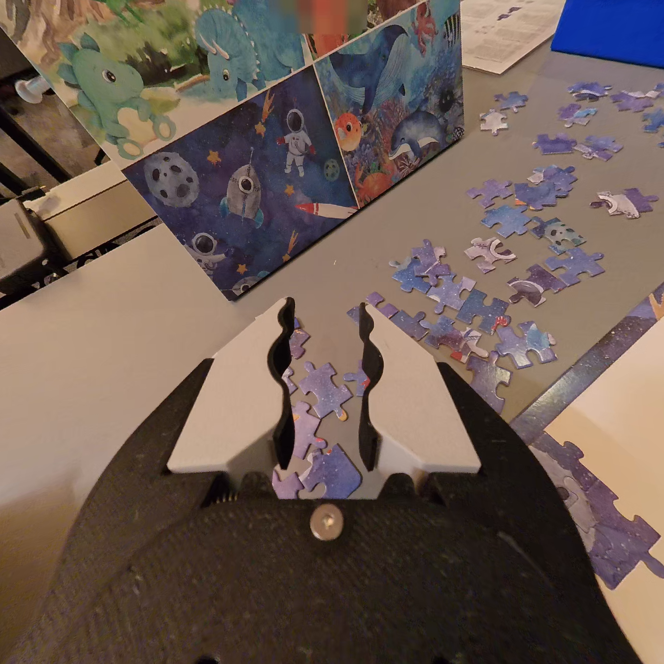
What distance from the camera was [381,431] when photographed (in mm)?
71

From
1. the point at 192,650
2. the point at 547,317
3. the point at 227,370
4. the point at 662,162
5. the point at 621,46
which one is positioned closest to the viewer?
the point at 192,650

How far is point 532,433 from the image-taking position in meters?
0.17

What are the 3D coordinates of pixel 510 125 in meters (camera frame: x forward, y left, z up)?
(0.299, -0.191, 0.221)

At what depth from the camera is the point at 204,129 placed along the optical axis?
0.18 metres

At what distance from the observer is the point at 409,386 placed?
0.08 m

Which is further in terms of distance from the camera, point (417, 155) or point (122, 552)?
point (417, 155)

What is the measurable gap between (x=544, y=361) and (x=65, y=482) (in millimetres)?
337

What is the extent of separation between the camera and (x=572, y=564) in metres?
0.05

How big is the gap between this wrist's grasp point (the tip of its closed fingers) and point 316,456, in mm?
98

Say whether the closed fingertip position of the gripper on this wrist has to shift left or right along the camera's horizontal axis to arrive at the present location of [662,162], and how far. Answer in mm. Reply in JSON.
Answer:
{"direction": "right", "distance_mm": 293}

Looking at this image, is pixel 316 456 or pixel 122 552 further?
pixel 316 456

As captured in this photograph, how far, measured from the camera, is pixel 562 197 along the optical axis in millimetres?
245

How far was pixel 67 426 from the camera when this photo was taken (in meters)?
0.21

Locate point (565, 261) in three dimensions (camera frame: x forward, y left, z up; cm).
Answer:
(21.7, -18.2, 5.5)

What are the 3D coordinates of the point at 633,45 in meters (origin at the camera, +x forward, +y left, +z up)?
(0.306, -0.332, 0.315)

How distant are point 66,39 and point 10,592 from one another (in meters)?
0.31

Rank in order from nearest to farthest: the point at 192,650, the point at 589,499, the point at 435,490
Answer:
1. the point at 192,650
2. the point at 435,490
3. the point at 589,499

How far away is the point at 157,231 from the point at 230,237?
0.14 metres

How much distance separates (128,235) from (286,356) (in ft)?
1.10

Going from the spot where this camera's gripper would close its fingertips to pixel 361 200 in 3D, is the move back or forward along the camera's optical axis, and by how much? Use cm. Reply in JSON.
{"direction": "forward", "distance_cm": 11.3}

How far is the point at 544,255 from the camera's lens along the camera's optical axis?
222 millimetres

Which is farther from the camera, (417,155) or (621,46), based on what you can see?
(621,46)

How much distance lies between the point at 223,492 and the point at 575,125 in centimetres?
43.2

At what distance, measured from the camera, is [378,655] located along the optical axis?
0.04 meters

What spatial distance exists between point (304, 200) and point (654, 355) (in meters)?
0.27

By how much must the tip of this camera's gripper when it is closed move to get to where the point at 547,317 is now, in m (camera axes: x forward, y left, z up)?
(0.046, -0.154, -0.004)
